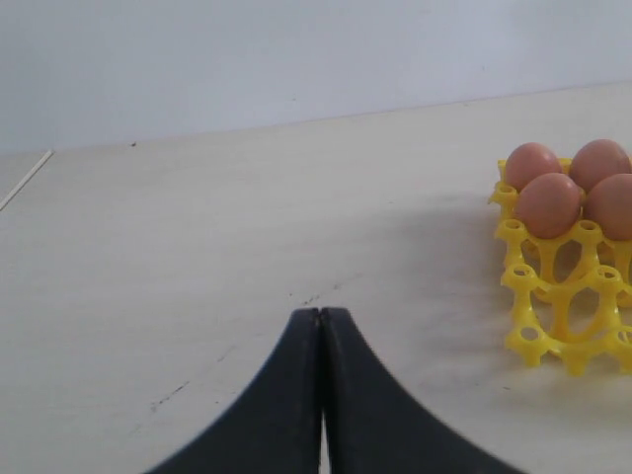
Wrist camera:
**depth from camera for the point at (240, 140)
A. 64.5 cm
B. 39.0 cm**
A.

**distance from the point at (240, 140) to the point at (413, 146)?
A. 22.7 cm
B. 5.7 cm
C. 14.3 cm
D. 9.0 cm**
A.

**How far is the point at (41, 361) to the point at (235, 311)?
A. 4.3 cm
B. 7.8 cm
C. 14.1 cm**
C.

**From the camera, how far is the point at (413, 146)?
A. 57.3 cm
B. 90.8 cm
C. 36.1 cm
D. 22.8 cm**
A.

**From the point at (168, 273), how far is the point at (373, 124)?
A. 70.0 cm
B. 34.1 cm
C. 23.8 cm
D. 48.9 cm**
B.

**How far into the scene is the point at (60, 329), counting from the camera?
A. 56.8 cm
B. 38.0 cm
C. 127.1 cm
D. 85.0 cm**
B.

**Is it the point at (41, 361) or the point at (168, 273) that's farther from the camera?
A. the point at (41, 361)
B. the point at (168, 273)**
B.

